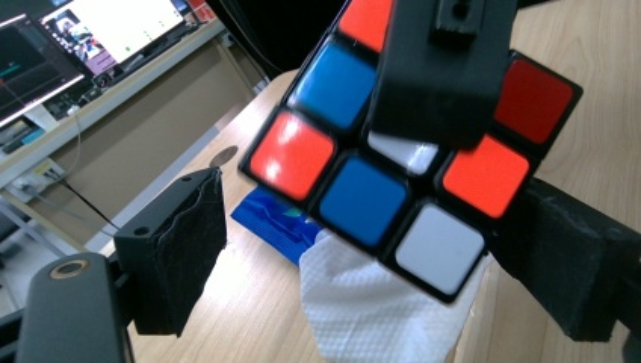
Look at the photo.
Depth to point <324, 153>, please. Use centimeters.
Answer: roughly 8.5 cm
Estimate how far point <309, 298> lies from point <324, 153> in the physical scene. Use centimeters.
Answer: roughly 11.9 cm
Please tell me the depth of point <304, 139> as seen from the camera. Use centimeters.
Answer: roughly 8.5 cm
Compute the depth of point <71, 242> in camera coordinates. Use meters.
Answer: roughly 1.311 m
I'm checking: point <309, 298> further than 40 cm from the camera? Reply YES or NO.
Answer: NO
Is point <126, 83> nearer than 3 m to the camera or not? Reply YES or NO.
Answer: YES
